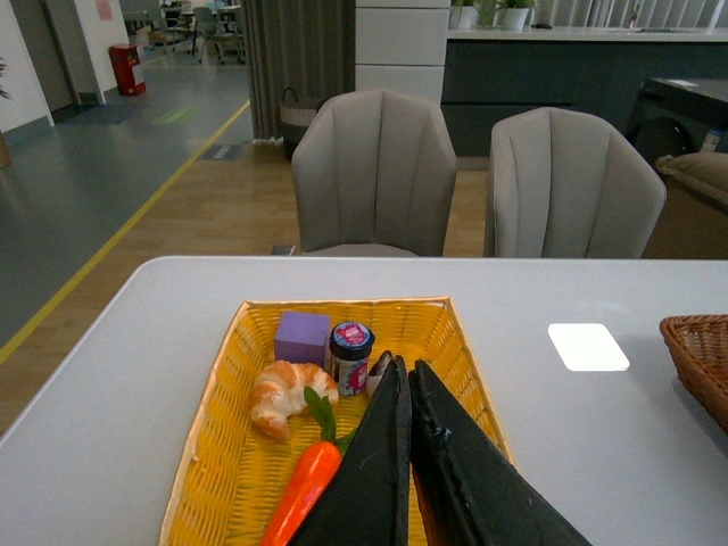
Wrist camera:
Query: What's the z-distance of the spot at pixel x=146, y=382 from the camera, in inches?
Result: Its depth is about 22 inches.
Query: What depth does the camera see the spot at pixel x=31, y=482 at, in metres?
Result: It's 0.45 metres away.
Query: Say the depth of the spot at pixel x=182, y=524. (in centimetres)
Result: It's 35 centimetres away.
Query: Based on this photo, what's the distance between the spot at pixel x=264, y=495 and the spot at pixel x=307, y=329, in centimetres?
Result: Just about 19 centimetres.
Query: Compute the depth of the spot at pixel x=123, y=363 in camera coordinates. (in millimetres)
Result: Its depth is about 604 millimetres.
